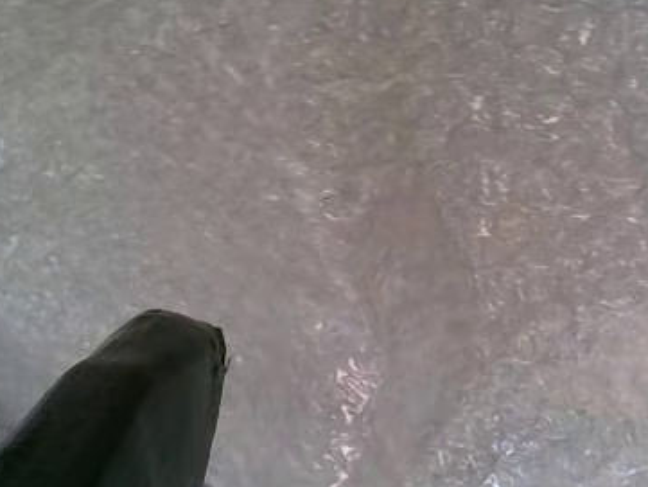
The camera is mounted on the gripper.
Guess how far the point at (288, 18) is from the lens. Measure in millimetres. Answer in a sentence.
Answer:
From the viewpoint of this photo, the point at (288, 18) is 145mm away.
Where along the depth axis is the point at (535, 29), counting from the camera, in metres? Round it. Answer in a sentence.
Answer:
The point at (535, 29) sits 0.13m from the camera.
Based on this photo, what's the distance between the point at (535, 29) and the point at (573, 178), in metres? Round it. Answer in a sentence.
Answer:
The 3D distance between the point at (535, 29) and the point at (573, 178) comes to 0.03m.
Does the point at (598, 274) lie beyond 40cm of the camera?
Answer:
No
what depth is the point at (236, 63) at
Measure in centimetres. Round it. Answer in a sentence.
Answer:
The range from the camera to the point at (236, 63) is 15cm.
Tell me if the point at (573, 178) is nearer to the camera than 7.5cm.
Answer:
No
